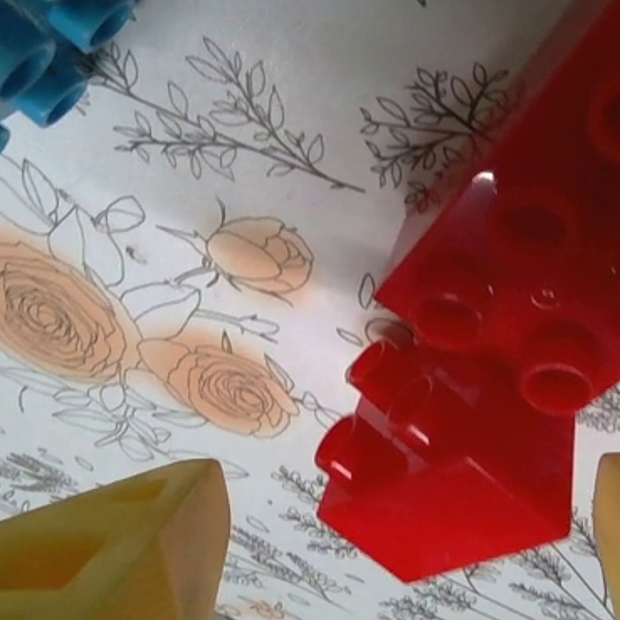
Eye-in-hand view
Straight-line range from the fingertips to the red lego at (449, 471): 1.5 centimetres.
